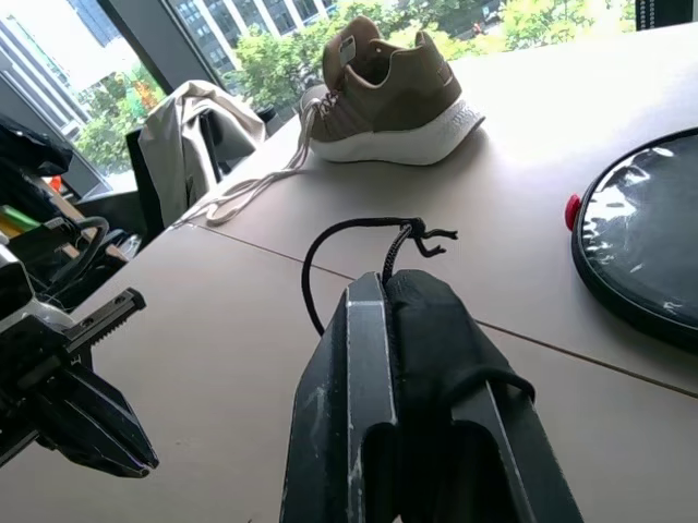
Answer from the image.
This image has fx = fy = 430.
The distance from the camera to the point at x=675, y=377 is 20 centimetres.
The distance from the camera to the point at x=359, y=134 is 46 centimetres.
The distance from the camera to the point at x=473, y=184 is 37 centimetres.
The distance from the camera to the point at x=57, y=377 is 23 centimetres.
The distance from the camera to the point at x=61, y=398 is 22 centimetres.
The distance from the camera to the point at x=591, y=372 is 22 centimetres.
